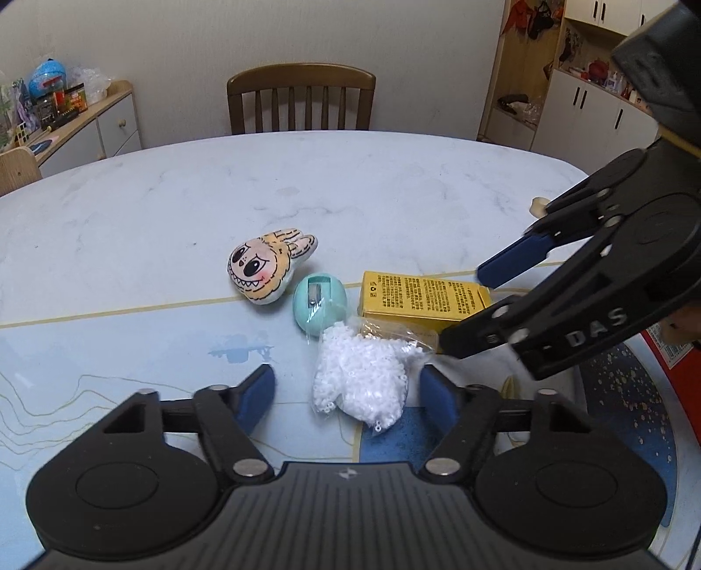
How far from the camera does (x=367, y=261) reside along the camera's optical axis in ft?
0.78

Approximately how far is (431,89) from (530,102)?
1.99 m

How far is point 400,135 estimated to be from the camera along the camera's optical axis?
1.438 feet

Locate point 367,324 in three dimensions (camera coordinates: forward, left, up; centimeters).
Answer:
(16.4, -1.0, -1.6)

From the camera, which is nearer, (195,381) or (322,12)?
(195,381)

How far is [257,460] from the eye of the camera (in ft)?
0.20

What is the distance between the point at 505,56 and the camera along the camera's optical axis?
209.5 cm

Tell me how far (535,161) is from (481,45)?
0.85 meters

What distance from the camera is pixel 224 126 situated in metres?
0.94

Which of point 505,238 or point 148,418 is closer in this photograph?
point 148,418

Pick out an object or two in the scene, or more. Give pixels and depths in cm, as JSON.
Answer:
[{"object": "glossy table", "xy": [175, 205], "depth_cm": 27.6}, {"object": "teal egg-shaped sharpener", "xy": [319, 307], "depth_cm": 18.0}, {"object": "yellow box", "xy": [423, 298], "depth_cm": 17.2}]

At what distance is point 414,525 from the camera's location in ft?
0.14

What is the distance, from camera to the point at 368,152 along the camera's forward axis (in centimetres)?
38.1

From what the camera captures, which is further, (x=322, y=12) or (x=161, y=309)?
(x=322, y=12)

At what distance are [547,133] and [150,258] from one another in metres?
2.68

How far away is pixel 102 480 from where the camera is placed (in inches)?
1.72

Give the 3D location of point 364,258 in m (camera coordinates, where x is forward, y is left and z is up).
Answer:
(0.240, -0.013, 0.025)

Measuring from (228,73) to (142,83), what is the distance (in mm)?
290
